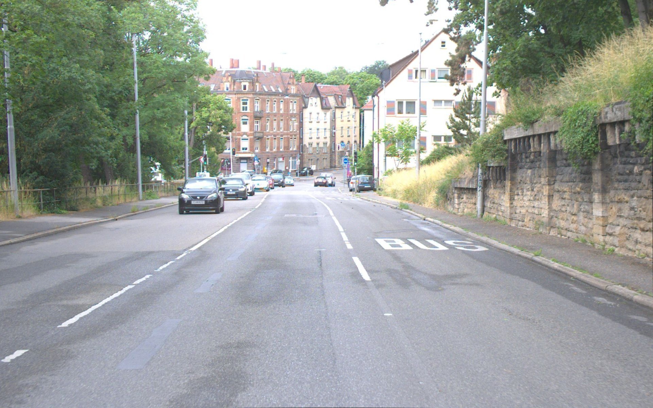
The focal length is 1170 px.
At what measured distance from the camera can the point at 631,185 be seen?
2136cm

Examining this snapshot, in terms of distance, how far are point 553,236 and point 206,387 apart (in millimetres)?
18607

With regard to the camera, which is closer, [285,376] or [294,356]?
[285,376]

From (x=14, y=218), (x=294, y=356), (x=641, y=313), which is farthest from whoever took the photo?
(x=14, y=218)

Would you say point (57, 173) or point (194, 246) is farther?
point (57, 173)

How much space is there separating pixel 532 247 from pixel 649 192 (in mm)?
3537

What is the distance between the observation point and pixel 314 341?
10590mm

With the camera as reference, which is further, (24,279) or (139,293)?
(24,279)

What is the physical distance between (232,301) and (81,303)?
1.77 m

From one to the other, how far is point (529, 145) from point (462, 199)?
12.9 m

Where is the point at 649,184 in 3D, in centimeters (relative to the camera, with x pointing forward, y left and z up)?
(2015, -562, 26)

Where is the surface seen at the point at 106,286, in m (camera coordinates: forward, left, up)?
(15.55, 2.91, -1.15)

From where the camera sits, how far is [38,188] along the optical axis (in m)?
39.9

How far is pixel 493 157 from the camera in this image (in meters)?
35.8

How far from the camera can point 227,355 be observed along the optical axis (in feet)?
31.7

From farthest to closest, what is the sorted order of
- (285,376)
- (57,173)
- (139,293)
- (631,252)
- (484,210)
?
1. (57,173)
2. (484,210)
3. (631,252)
4. (139,293)
5. (285,376)

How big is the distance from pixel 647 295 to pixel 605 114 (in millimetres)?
7941

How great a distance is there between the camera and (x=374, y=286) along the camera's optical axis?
16.0 metres

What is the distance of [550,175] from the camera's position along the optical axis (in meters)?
29.5

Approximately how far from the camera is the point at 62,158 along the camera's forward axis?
42598 millimetres

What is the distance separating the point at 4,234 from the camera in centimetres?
2734

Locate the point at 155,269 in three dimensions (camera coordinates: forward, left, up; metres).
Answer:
(18.23, 2.65, -1.08)

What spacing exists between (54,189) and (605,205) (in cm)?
2504
